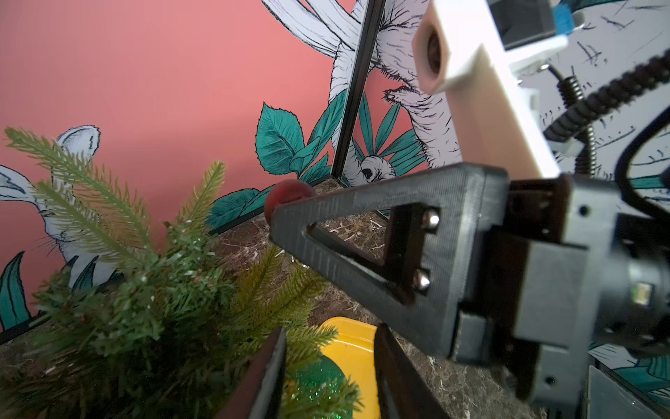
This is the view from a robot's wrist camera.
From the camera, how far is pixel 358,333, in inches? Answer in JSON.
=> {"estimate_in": 17.5}
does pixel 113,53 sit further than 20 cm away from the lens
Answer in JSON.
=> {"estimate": true}
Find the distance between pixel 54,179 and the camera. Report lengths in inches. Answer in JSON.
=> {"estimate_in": 5.7}
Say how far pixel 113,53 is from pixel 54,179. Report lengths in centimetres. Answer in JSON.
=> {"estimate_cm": 27.6}
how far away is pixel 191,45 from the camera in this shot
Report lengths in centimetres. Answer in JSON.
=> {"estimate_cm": 37.9}
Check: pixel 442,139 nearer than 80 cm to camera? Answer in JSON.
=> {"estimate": true}
